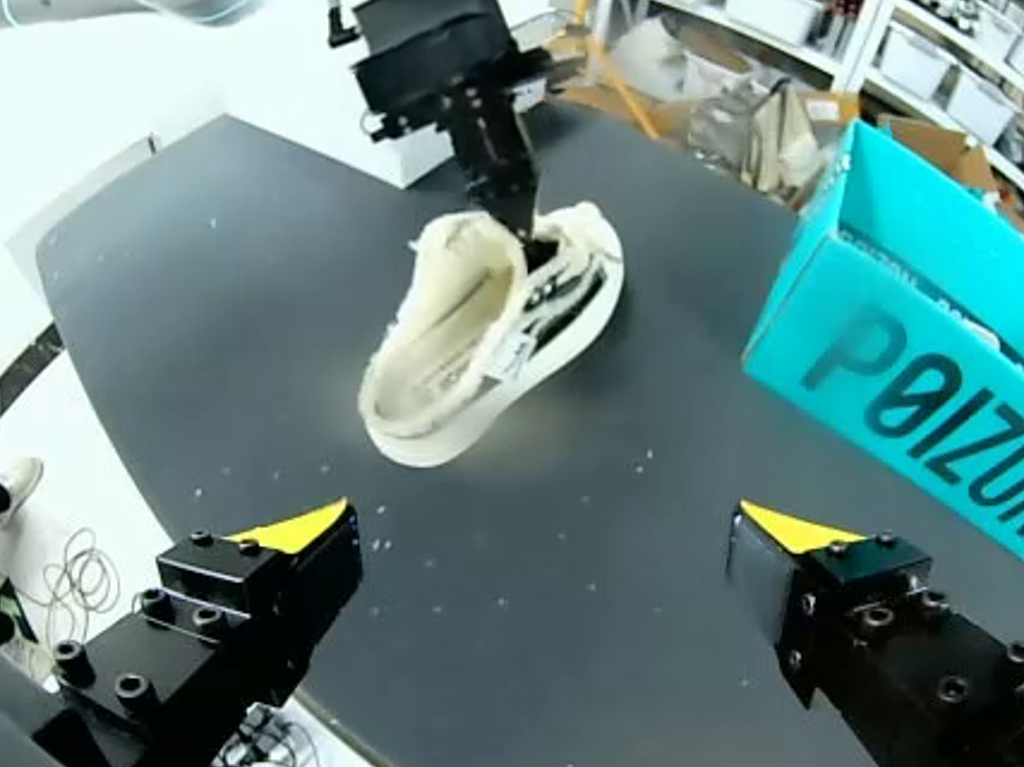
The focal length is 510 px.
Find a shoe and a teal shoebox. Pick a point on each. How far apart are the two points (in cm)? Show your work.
Shoe: at (447, 353), depth ≈ 35.0 cm
Teal shoebox: at (869, 281), depth ≈ 28.5 cm
Gap across the image ≈ 28.7 cm
Depth gap = 35.0 − 28.5 = 6.5 cm
Total distance = √(gap across the image² + depth gap²) = √(28.7² + 6.5²) = 29.4 cm
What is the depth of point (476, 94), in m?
0.261
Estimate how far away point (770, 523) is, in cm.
9.7
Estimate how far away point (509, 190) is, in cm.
29.9
